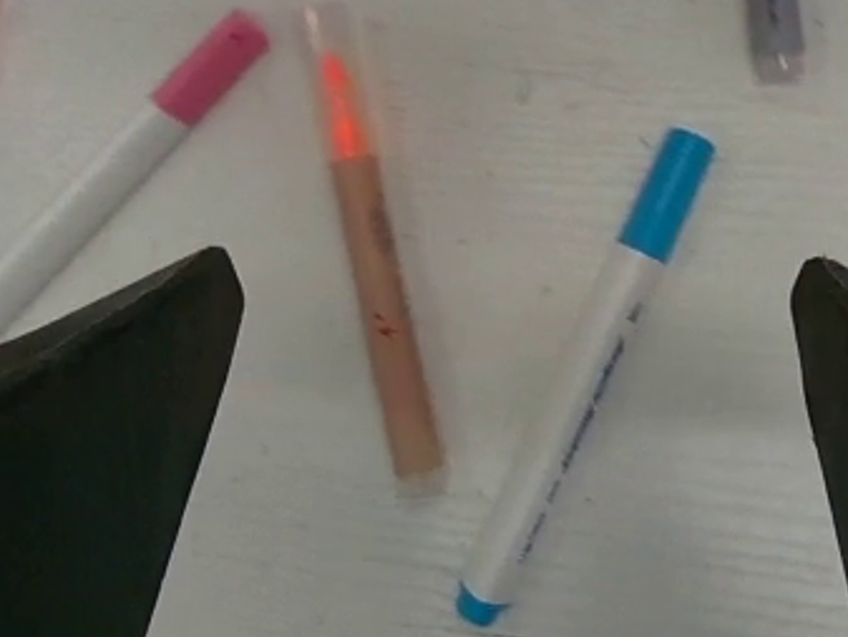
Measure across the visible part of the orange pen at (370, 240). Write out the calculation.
True size ≈ 12.1 cm
Edges: (321, 5), (424, 492)
Apparent size = √((424 - 321)² + (492 - 5)²) = 498 px
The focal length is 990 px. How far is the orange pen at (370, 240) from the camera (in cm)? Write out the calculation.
Depth = focal length · true size / apparent size = 990 · 12.1 / 498 = 24.1 cm
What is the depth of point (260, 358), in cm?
24.0
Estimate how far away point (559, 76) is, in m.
0.241
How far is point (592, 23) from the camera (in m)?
0.241
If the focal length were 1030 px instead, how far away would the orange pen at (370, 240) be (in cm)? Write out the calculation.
Depth = focal length · true size / apparent size = 1030 · 12.1 / 498 = 25.0 cm
